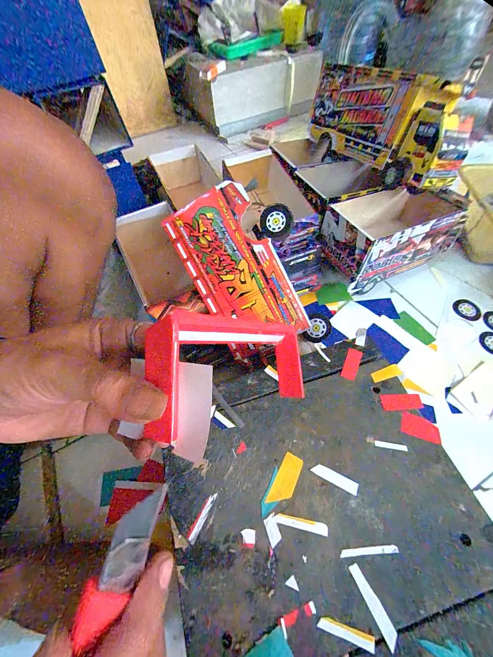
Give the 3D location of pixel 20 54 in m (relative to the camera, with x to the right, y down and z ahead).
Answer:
(-0.347, -0.421, 0.393)

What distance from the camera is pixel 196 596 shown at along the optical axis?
21.2cm

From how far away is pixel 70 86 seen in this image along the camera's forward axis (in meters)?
0.440

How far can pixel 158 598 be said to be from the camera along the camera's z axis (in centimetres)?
11.2

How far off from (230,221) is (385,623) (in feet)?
1.478

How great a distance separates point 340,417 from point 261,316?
18.7cm

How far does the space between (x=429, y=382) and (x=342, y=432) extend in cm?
32.4

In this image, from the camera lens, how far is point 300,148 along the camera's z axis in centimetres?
68.2

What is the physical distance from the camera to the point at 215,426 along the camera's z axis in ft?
0.932

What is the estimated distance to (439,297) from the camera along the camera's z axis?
0.582 m

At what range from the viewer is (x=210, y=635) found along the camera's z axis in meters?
0.200

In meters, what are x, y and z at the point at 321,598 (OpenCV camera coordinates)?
(0.061, 0.218, 0.207)

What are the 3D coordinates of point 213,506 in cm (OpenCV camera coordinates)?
(-3.1, 17.0, 24.5)

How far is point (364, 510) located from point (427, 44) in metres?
1.173

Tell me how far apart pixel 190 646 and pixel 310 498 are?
0.462 ft

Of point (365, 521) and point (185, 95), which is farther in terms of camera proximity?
point (185, 95)

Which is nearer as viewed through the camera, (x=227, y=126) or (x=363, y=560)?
(x=363, y=560)

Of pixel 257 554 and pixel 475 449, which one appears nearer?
pixel 257 554

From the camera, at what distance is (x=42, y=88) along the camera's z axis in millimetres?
437

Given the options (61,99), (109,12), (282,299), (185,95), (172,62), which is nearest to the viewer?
(282,299)

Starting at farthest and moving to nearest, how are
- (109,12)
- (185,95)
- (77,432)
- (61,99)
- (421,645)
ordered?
(185,95), (109,12), (61,99), (421,645), (77,432)

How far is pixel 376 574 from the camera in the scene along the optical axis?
0.213 meters

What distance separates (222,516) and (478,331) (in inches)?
23.93
